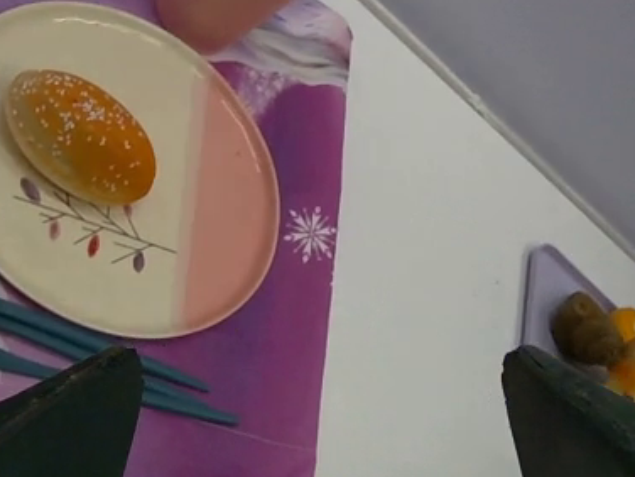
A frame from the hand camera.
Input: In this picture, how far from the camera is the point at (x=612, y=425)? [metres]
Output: 0.091
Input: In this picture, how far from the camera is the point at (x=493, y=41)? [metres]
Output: 0.701
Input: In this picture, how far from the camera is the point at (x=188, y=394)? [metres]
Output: 0.372
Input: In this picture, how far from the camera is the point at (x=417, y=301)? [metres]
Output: 0.541
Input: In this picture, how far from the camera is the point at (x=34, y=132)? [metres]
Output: 0.335
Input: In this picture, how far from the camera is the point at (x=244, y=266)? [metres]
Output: 0.428
